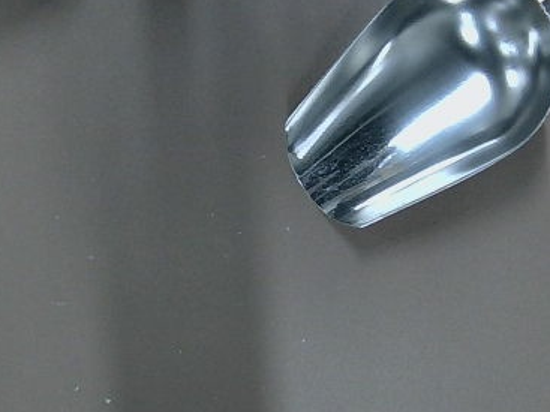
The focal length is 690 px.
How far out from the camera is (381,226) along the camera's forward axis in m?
0.381

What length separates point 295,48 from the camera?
393mm

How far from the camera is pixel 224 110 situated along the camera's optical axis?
1.299 feet

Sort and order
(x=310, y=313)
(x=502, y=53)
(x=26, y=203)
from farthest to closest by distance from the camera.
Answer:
(x=26, y=203) → (x=310, y=313) → (x=502, y=53)

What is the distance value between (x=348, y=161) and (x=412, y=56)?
6.2 centimetres

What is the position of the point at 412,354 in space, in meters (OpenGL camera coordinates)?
(0.076, -0.082, -0.375)

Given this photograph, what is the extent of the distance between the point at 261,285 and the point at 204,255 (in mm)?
37

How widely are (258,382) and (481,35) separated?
22.0cm

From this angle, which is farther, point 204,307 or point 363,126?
point 204,307

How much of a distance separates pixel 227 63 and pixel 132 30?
0.058 m

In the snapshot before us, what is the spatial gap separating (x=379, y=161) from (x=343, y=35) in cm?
7.9

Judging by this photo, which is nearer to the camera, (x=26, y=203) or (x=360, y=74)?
(x=360, y=74)

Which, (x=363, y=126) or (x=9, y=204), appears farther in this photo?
(x=9, y=204)

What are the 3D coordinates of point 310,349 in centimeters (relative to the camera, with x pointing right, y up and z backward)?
(2.0, -8.0, -38.2)

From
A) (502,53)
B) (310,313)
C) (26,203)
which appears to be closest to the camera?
(502,53)

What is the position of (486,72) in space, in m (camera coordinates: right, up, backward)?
(0.107, 0.067, -0.353)

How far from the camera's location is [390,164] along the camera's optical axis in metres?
0.359

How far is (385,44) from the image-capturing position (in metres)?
0.355

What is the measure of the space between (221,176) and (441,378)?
0.166m

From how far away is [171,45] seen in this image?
1.320 ft

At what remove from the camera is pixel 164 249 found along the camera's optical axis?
1.299 ft

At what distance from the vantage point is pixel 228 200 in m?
0.393

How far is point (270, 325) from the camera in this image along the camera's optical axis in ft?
1.265
